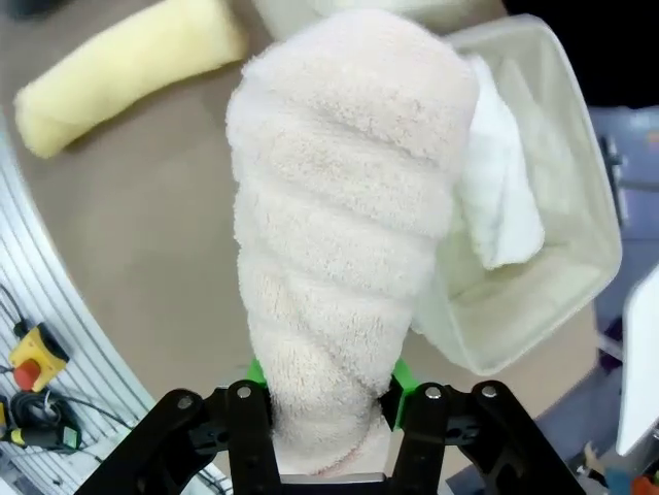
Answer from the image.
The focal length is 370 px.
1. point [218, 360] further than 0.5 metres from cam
no
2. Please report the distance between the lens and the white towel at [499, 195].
32.8 centimetres
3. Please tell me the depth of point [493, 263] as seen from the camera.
35.2 centimetres
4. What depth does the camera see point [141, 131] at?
32.1 centimetres
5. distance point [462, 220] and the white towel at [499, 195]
7.5 centimetres
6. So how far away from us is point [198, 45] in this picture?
26.5 centimetres
